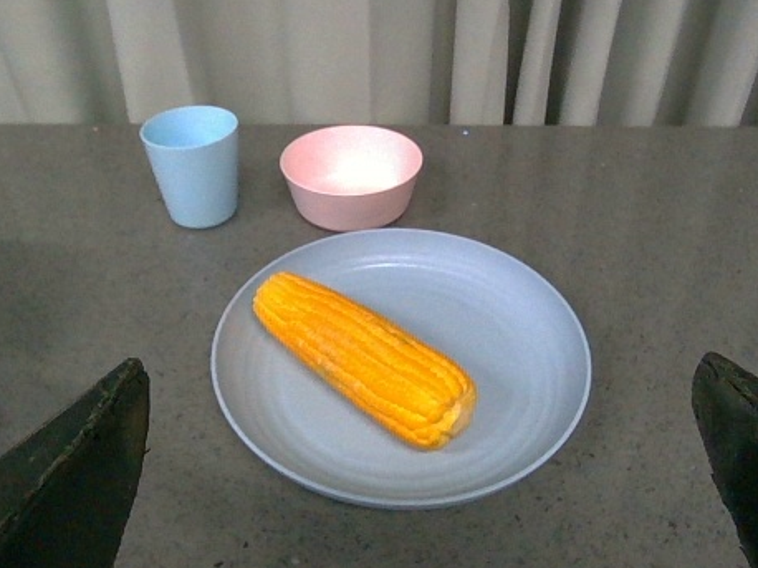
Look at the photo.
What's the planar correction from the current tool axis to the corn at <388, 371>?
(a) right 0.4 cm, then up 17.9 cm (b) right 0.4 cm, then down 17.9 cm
(b) right 0.4 cm, then down 17.9 cm
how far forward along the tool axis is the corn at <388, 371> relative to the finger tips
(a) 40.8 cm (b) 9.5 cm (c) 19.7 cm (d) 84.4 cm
(c) 19.7 cm
